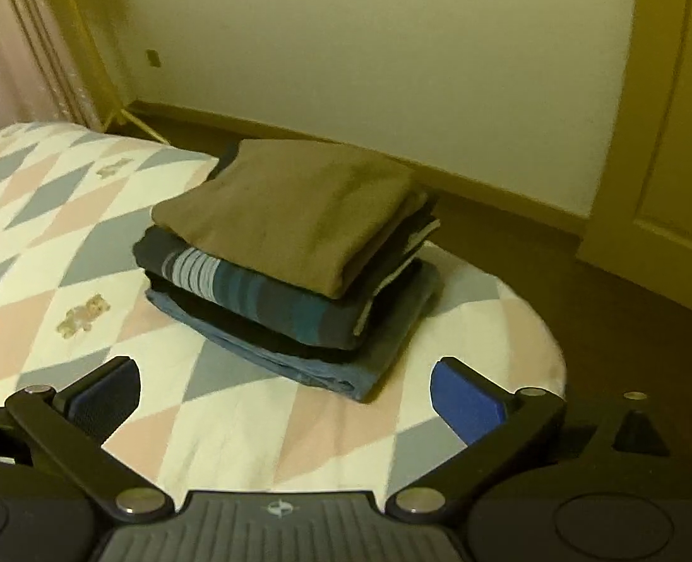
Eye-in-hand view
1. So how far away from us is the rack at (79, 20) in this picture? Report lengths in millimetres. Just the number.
1575
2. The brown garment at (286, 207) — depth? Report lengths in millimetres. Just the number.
462
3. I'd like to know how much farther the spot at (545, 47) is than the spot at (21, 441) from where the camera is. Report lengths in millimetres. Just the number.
999
